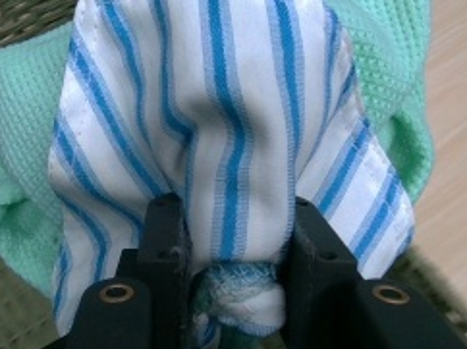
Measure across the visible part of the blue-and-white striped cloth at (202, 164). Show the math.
Real size ≈ 8.2 cm
Edges: (51, 170), (384, 157)
Apparent size = √((384 − 51)² + (170 − 157)²) = 333 px
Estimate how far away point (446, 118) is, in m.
0.338
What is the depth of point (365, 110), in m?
0.110
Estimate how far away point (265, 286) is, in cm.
8.8
